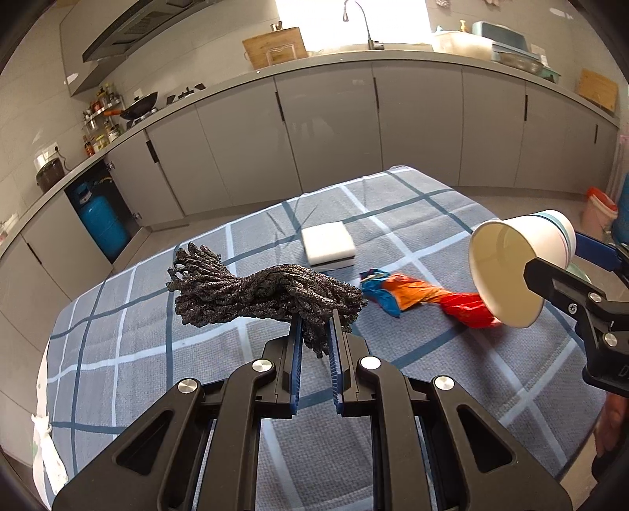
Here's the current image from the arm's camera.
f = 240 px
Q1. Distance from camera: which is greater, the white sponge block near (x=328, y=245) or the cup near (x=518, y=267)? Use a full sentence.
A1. Between the cup near (x=518, y=267) and the white sponge block near (x=328, y=245), the one that lies farther from the camera is the white sponge block.

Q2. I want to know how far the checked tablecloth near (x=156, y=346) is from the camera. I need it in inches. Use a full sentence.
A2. From the viewpoint of this photo, the checked tablecloth near (x=156, y=346) is 9.7 inches away.

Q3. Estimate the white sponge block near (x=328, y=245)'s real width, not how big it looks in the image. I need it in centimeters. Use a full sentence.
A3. The span of the white sponge block near (x=328, y=245) from edge to edge is 5.7 centimeters.

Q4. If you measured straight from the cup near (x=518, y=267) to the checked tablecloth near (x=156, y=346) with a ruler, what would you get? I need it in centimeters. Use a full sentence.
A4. A string stretched from the cup near (x=518, y=267) to the checked tablecloth near (x=156, y=346) would measure 37.1 centimeters.

